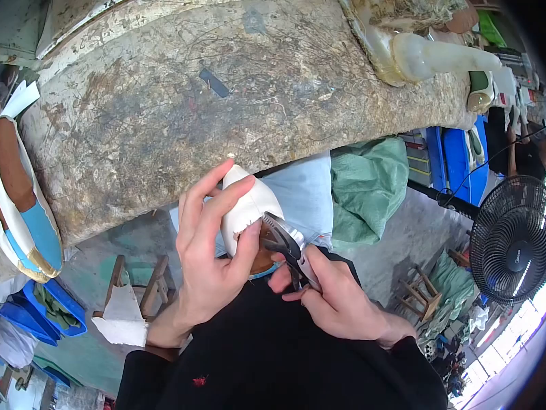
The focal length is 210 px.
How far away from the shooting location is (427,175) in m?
0.993

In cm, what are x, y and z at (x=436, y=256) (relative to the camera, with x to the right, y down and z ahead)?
(193.9, 58.0, 184.9)

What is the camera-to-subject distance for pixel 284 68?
8.21 inches

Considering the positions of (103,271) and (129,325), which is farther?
(103,271)

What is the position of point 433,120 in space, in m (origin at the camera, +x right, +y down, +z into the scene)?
(0.321, -0.160, 0.296)

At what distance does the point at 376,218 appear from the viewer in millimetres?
709

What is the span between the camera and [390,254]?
1.473m

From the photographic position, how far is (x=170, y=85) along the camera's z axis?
182mm

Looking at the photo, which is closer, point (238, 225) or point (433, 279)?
point (238, 225)

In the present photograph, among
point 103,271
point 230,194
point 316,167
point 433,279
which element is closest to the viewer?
point 230,194

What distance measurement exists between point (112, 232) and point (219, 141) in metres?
1.037

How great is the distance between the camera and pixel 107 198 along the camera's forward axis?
202 mm

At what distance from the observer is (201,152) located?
21.9 cm

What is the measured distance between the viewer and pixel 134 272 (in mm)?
1000

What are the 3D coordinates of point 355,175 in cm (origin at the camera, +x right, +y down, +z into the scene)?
(32.1, -11.4, 76.5)

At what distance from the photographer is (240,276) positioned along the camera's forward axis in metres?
0.192

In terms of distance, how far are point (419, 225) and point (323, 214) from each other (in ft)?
5.002

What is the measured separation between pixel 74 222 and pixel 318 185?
0.454m

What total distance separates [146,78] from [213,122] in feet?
0.319

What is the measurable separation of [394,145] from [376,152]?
10.0 cm

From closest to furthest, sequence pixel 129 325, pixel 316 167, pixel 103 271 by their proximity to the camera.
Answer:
pixel 316 167 → pixel 129 325 → pixel 103 271

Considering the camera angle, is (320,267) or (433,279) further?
(433,279)

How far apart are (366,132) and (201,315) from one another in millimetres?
320
